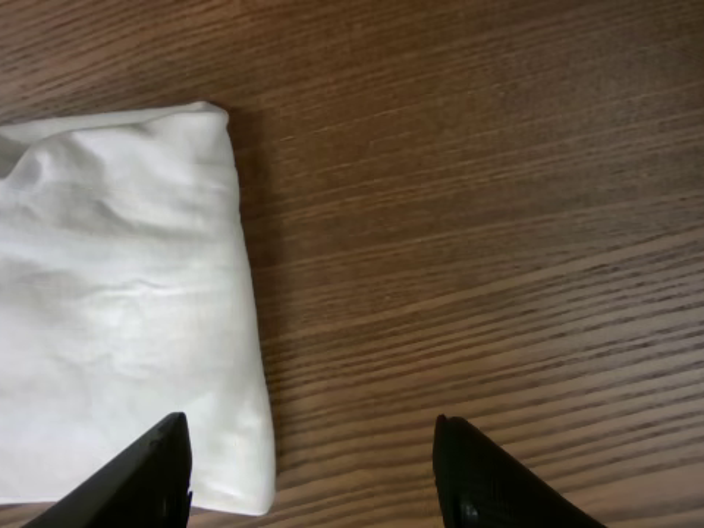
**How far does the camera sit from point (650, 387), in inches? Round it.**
~8 in

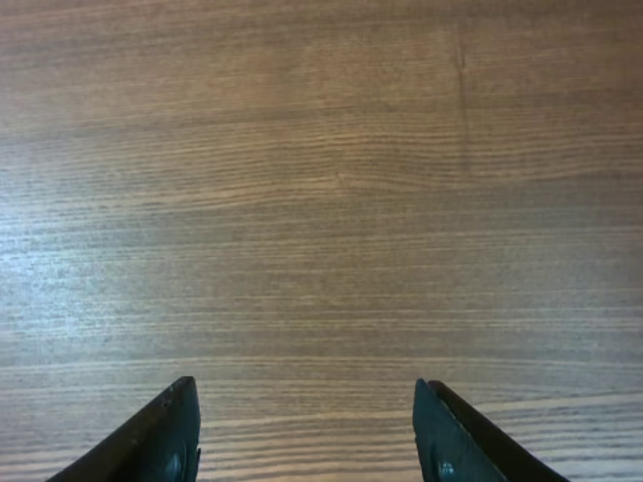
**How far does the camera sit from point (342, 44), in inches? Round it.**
~10 in

